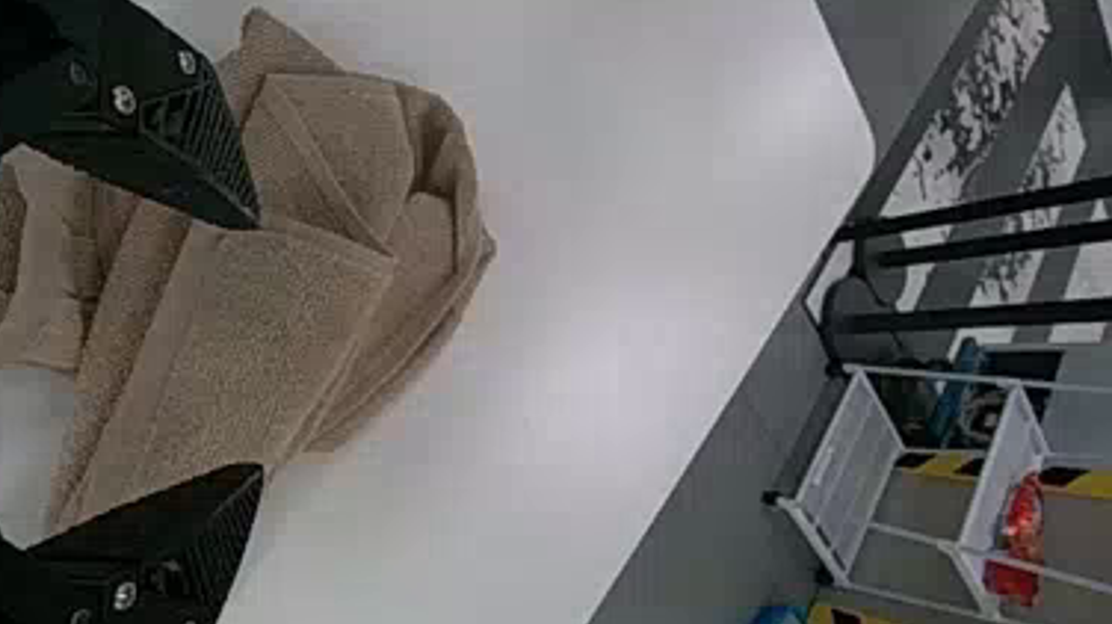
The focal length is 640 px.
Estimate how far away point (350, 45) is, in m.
0.350
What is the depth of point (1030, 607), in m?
1.488
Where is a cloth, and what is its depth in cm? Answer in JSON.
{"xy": [223, 365], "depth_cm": 29.0}
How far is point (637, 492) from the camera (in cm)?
46.1
